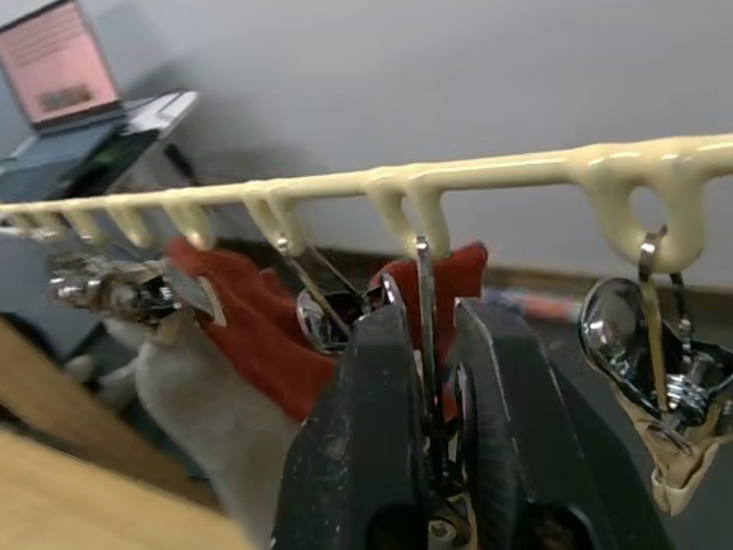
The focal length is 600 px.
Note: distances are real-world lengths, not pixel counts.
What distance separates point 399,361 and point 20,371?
53.7cm

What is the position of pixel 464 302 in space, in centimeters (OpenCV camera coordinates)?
(1.6, 0.4, 9.4)

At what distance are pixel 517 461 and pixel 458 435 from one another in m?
0.030

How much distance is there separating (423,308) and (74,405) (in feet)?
1.783

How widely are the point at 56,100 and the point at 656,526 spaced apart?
141.9 cm

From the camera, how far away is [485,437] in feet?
0.243

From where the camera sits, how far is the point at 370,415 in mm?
68

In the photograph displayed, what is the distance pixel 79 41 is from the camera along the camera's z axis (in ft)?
3.661

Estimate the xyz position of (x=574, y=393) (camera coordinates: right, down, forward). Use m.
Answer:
(0.025, 0.014, 0.071)

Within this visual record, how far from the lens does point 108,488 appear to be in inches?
17.64

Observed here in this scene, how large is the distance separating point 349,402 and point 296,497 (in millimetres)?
12

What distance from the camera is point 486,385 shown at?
0.077m

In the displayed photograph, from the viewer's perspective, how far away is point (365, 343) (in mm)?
80

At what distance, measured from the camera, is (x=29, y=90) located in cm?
127.2

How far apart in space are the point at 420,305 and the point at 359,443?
4.2 cm

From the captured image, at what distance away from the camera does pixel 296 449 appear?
70 mm

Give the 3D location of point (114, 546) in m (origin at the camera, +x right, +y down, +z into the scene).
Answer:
(-0.171, 0.184, 0.406)

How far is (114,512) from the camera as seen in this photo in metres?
0.428
